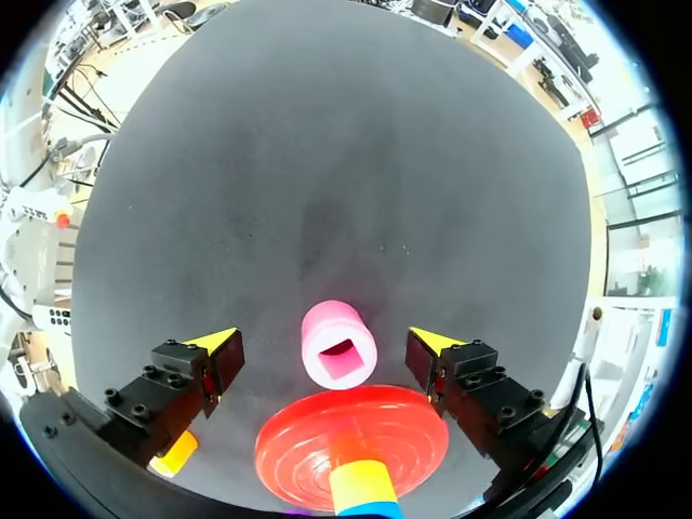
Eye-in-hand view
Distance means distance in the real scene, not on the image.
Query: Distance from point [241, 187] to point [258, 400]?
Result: 6.2 in
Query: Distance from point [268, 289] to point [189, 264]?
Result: 2.5 in
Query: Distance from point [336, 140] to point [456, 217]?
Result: 4.2 in
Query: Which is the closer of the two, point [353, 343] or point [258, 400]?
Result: point [353, 343]
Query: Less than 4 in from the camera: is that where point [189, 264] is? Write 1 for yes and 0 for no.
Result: 0
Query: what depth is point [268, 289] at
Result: 5.7 in
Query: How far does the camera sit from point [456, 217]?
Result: 6.1 in
